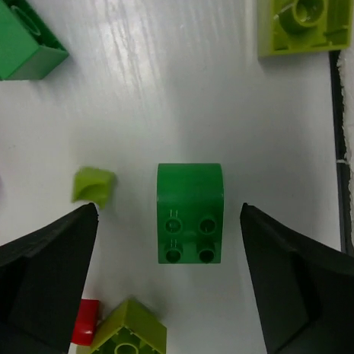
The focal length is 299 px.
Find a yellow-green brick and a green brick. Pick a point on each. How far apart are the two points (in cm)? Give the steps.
Yellow-green brick: at (305, 20), depth ~ 12.1 cm
Green brick: at (189, 212), depth ~ 13.8 cm
Gap in the image plane ~ 9.3 cm
Depth gap = 13.8 - 12.1 = 1.7 cm
Distance = sqrt(gap in the image plane**2 + depth gap**2) = sqrt(9.3**2 + 1.7**2) = 9.5 cm
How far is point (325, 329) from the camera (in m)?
0.065
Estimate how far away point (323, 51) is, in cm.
13.6
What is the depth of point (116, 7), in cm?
13.0
